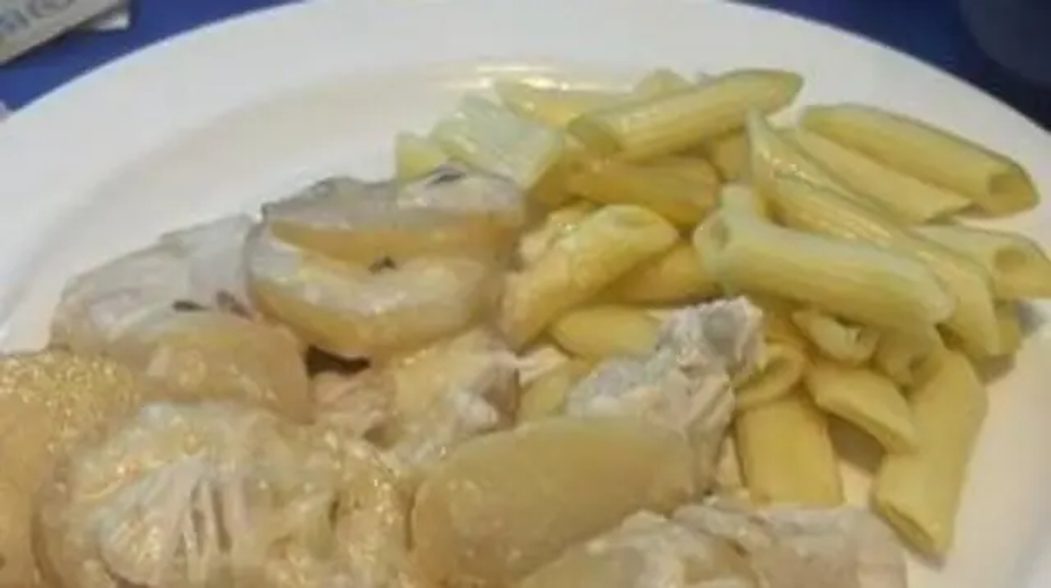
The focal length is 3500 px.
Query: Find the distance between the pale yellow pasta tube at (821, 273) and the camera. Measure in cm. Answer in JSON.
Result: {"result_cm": 63.0}
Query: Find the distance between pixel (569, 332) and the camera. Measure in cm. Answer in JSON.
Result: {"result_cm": 65.0}
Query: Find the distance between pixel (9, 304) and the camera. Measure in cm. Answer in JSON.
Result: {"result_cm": 66.4}
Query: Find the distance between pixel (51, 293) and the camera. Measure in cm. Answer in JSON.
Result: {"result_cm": 66.8}
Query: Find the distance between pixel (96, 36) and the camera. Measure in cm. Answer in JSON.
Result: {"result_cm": 76.7}
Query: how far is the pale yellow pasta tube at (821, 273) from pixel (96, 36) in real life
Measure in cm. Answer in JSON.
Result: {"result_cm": 20.8}
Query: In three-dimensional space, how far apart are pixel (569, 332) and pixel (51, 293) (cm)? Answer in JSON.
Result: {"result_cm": 10.0}
